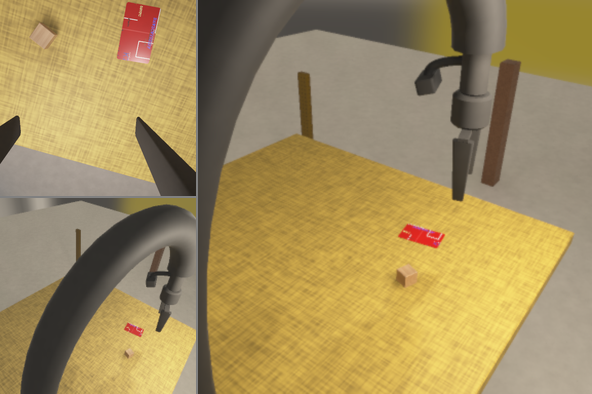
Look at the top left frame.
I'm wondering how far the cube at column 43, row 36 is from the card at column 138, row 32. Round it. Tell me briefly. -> Roughly 14 centimeters in a straight line.
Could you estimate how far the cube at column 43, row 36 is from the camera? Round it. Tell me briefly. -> 29 centimeters from the camera.
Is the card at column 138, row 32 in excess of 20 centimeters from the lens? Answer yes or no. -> yes
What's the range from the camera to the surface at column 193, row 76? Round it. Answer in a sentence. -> The depth is 34 centimeters.
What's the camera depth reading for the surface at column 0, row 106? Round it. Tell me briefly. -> Roughly 35 centimeters from the viewpoint.
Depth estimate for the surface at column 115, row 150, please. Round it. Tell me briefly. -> About 38 centimeters from the camera.
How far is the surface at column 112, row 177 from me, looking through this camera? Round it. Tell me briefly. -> Estimated at 145 centimeters.
